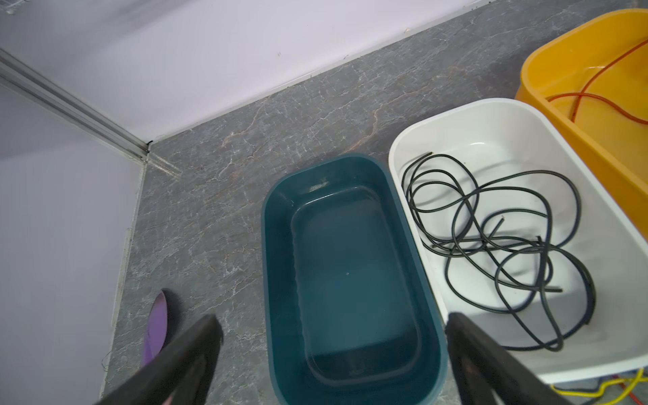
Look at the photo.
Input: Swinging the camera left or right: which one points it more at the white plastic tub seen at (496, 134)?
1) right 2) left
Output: 1)
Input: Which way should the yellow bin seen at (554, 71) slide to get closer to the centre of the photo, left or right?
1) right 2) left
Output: 2)
